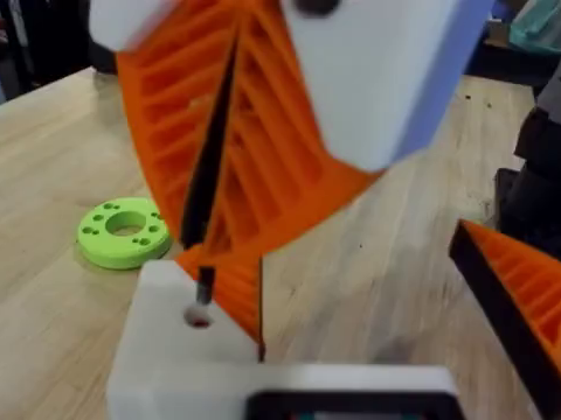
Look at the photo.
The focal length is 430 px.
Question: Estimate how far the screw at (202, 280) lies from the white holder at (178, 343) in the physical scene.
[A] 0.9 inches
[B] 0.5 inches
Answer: [A]

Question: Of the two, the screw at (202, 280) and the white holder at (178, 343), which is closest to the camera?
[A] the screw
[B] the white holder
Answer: [B]

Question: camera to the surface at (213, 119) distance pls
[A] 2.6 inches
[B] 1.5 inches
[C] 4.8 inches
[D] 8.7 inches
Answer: [C]

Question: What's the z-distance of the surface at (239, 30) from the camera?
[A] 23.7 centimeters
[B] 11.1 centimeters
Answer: [B]

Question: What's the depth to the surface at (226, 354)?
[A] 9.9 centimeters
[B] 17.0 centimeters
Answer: [A]

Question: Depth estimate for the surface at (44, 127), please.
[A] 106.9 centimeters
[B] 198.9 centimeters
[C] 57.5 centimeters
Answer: [C]

